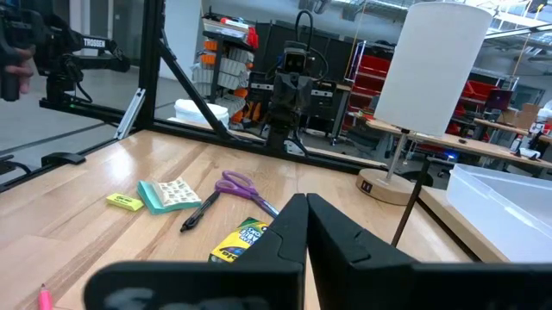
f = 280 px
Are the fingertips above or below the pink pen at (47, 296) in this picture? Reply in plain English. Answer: In the picture, the fingertips are above the pink pen at (47, 296).
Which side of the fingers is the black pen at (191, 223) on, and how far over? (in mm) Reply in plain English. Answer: Looks like 132 mm left.
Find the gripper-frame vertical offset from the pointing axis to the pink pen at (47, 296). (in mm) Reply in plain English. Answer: The gripper should go 148 mm down.
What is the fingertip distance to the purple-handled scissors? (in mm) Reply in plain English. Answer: The fingertips are 434 mm from the purple-handled scissors.
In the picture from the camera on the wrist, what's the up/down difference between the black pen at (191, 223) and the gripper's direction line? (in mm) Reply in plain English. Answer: You need 171 mm down.
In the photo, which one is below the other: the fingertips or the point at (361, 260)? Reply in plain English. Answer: In the photo, the point at (361, 260) is below the fingertips.
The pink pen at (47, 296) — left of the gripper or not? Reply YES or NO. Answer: YES.
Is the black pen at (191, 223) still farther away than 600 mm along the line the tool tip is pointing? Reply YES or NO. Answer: NO.
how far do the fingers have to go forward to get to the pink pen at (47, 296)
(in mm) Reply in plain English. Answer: Still 91 mm.
